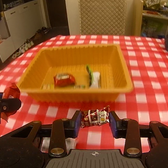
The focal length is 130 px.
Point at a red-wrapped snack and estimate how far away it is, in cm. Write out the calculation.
Position in the image: (64, 80)
Opposite edges: (54, 81), (75, 79)
Apparent size = √((75 − 54)² + (81 − 79)²) = 21 px
Physical size ≈ 5.9 cm
Depth = focal length × physical size ÷ apparent size = 130 × 5.9 ÷ 21 = 36.5 cm
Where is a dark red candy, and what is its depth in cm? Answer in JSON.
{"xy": [95, 117], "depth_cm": 13.9}
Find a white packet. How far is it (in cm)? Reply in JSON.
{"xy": [96, 79], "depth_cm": 36.2}
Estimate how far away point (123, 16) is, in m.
1.047
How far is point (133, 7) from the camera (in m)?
1.130
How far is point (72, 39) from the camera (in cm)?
60.8
